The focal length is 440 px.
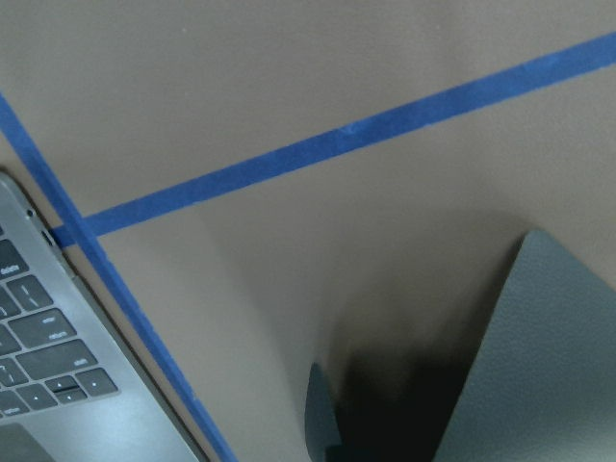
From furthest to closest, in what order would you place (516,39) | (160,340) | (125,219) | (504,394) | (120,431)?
(120,431) → (160,340) → (125,219) → (504,394) → (516,39)

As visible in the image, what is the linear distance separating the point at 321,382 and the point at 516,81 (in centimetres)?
15.4

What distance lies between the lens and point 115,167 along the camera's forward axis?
0.584 feet

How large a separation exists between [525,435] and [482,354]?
0.03m

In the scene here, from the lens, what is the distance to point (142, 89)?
6.40 inches

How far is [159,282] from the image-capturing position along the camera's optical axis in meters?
0.20

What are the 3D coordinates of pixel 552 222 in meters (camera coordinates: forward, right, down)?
(0.170, 0.094, -0.003)

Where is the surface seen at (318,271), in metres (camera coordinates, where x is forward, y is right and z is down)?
(0.191, 0.004, 0.018)

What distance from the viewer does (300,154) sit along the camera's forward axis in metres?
0.17

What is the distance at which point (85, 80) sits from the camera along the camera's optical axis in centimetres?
16.3

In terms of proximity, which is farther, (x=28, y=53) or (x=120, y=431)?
(x=120, y=431)

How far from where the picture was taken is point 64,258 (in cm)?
19.9

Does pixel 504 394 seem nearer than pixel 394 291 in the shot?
Yes

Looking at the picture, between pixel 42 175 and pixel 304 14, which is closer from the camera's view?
pixel 304 14

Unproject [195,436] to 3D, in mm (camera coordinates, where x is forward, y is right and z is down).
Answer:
(246, -62, 115)

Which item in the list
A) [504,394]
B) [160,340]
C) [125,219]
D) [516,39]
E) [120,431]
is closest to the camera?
[516,39]

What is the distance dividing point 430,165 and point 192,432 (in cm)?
19.2

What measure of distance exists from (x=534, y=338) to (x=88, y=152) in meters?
0.19

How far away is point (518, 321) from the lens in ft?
0.56

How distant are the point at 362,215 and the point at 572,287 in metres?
0.09

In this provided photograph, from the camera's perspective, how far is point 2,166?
0.18 meters

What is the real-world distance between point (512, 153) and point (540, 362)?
79mm

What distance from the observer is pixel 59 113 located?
0.557ft
